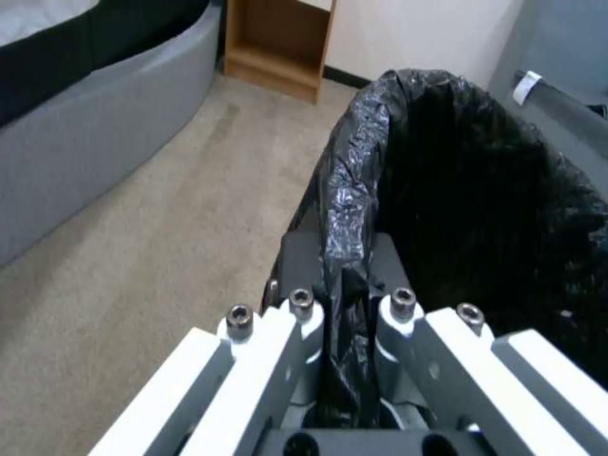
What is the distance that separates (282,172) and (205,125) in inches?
11.16

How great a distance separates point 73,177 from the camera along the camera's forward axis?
0.583 metres

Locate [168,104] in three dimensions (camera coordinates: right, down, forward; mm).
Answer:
(-358, -243, 813)

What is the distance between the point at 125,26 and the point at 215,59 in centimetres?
59.5

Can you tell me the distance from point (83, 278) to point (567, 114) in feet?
4.427

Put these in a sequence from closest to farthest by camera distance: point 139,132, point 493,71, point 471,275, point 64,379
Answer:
1. point 471,275
2. point 64,379
3. point 139,132
4. point 493,71

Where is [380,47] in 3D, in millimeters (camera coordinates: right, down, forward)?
(367, -646, 1476)

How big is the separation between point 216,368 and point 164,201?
2.294 feet

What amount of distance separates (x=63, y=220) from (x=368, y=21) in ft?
4.403

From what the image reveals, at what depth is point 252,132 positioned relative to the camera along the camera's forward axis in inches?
39.98

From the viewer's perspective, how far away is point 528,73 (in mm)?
1177

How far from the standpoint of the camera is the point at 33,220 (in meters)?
0.526

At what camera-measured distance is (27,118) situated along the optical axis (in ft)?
1.558

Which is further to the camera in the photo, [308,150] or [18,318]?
[308,150]

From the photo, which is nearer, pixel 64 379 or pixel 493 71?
pixel 64 379

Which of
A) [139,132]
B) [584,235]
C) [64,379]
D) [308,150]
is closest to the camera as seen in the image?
[584,235]

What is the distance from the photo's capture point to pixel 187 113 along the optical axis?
92.3cm

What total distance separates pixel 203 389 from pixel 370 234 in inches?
2.67

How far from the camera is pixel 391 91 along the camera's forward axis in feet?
0.500

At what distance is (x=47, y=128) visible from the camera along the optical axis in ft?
1.665

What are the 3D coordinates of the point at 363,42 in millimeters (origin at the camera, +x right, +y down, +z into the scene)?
(287, -660, 1473)

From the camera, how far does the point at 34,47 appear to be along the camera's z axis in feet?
1.481

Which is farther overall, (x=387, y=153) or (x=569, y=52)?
(x=569, y=52)
